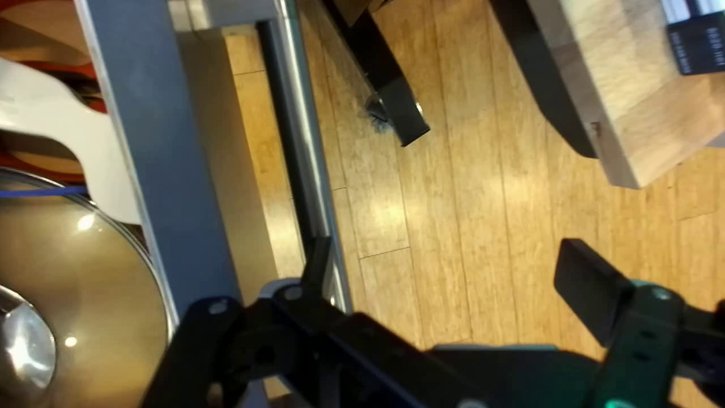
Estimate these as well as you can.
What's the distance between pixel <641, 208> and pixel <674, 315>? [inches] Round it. 51
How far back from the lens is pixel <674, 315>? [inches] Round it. 4
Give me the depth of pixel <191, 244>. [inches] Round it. 5
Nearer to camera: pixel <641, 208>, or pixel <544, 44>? pixel <544, 44>
